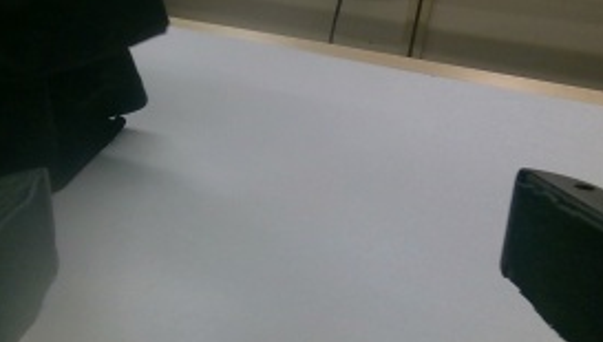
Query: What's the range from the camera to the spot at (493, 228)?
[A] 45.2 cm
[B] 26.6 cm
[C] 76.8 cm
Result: [B] 26.6 cm
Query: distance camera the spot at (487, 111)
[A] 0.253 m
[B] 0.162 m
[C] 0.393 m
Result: [C] 0.393 m
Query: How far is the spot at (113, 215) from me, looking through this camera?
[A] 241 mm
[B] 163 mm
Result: [A] 241 mm
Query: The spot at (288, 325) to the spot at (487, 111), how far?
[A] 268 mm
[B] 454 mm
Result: [A] 268 mm
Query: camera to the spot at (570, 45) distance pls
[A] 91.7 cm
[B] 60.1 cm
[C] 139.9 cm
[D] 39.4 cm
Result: [C] 139.9 cm
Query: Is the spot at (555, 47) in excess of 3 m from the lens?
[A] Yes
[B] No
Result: [B] No
